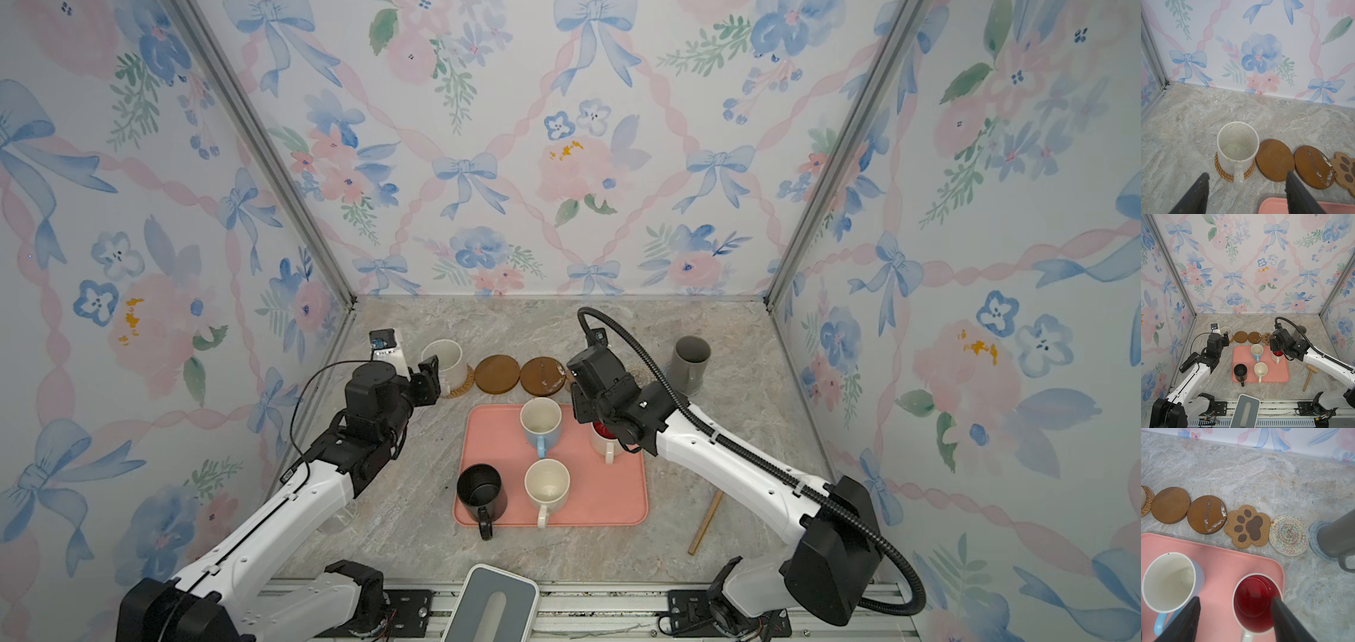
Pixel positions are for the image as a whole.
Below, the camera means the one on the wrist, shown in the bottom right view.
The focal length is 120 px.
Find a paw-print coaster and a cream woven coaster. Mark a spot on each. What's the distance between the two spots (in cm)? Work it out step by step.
Paw-print coaster: pixel (1247, 527), depth ≈ 33.3 cm
Cream woven coaster: pixel (1288, 534), depth ≈ 32.2 cm
Offset in the image plane ≈ 11.0 cm
Depth offset = 33.3 − 32.2 = 1.1 cm
Straight-line distance = √(offset in the image plane² + depth offset²) = √(11.0² + 1.1²) = 11.1 cm
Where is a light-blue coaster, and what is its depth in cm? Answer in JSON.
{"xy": [1316, 531], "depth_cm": 32.4}
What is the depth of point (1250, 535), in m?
0.324
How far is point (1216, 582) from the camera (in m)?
0.287
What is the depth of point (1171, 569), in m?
0.238
